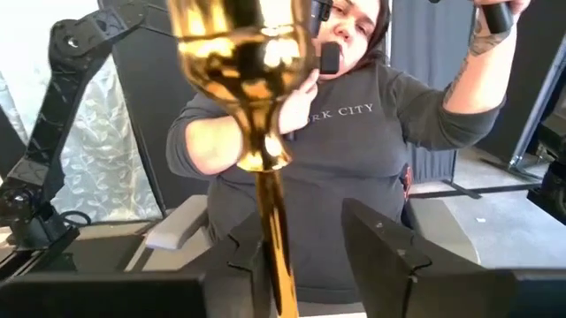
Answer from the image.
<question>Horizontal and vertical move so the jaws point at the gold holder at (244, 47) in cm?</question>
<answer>2.0cm left / 5.7cm up</answer>
